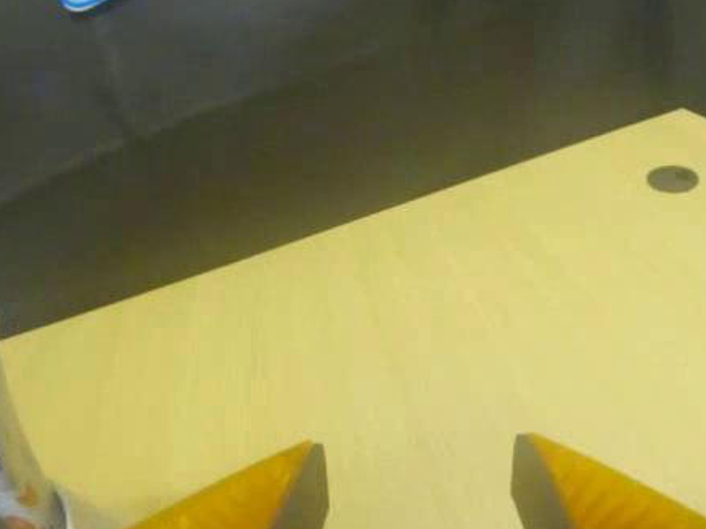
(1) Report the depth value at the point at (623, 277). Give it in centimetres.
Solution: About 37.4 centimetres
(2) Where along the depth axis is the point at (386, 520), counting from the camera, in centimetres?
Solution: About 27.1 centimetres
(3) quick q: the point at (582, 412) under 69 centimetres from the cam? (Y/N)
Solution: Y
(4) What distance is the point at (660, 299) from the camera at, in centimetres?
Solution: About 33.9 centimetres
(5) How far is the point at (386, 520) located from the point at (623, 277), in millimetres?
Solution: About 274 millimetres
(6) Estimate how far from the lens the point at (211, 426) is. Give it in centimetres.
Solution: About 37.9 centimetres
